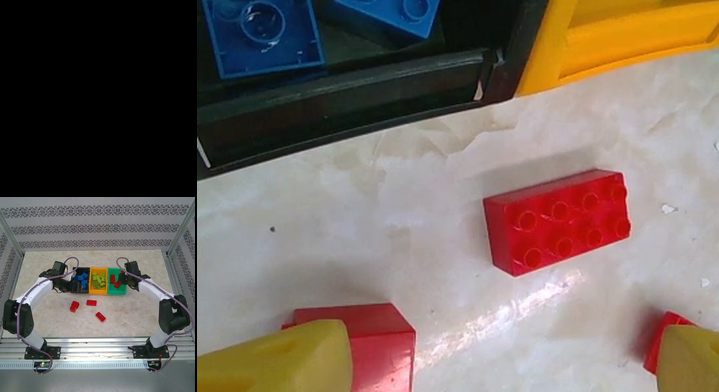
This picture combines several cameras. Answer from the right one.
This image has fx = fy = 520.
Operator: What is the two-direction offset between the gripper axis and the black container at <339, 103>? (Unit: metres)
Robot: left by 0.051 m, then up by 0.017 m
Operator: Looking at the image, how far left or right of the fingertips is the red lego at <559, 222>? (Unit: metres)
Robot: right by 0.023 m
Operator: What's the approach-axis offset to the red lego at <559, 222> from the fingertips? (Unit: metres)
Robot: about 0.121 m
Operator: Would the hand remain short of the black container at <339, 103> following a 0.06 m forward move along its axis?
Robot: yes
